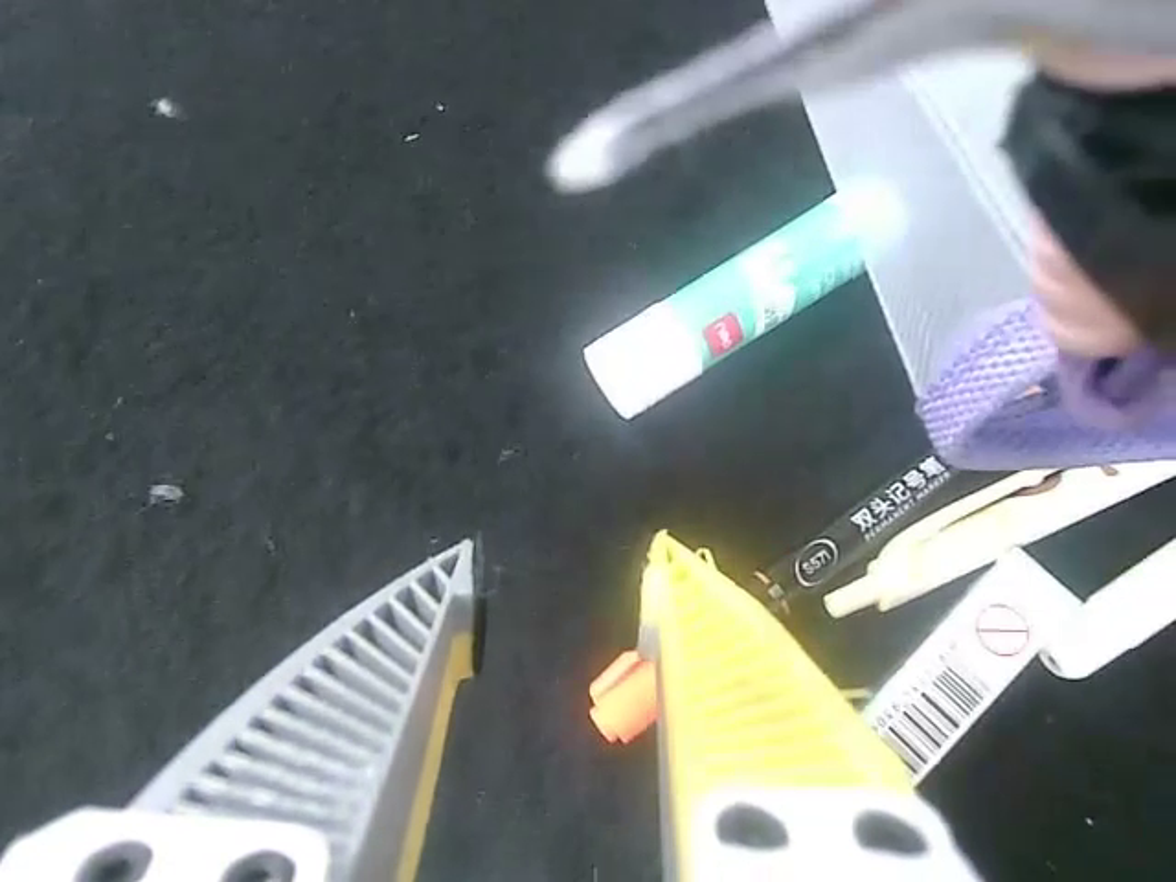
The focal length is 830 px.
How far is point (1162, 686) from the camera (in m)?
0.168
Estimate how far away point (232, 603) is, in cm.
20.4
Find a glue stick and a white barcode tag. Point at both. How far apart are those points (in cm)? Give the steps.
Glue stick: at (778, 276), depth ≈ 19.5 cm
White barcode tag: at (995, 633), depth ≈ 16.7 cm
Offset in the image plane ≈ 8.4 cm
Depth offset = 19.5 - 16.7 = 2.8 cm
Straight-line distance = sqrt(offset in the image plane^2 + depth offset^2) = sqrt(8.4^2 + 2.8^2) = 8.9 cm
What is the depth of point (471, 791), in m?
0.180
